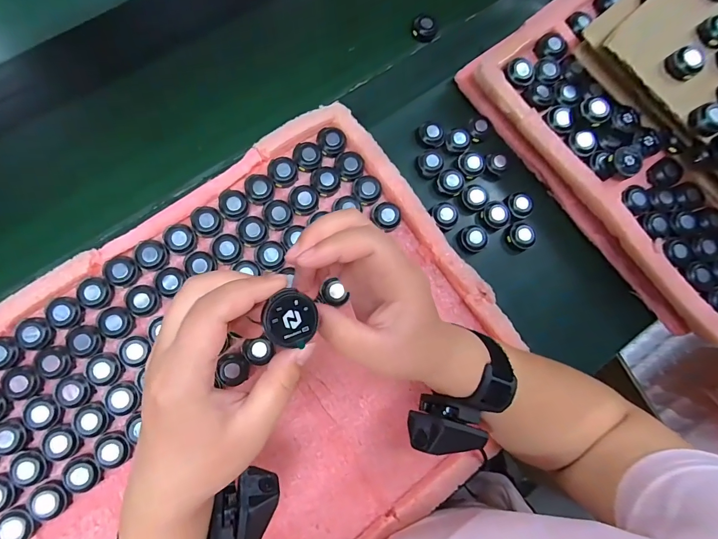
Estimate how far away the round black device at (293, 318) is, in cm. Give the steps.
Edge pixels: (289, 287), (289, 348)
True span ≈ 3.2 cm
Apparent span = 348 − 287 = 61 px
Focal length ≈ 370 px
Distance = focal length × true span ÷ apparent span = 370 × 3.2 ÷ 61 = 19.4 cm
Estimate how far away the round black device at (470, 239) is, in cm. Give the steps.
Edge pixels: (457, 238), (488, 238)
True span ≈ 3.3 cm
Apparent span = 488 − 457 = 31 px
Distance = focal length × true span ÷ apparent span = 370 × 3.3 ÷ 31 = 39.4 cm
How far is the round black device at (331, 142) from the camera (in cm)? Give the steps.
Edge pixels: (331, 127), (331, 157)
True span ≈ 3.1 cm
Apparent span = 157 − 127 = 30 px
Distance = focal length × true span ÷ apparent span = 370 × 3.1 ÷ 30 = 38.2 cm
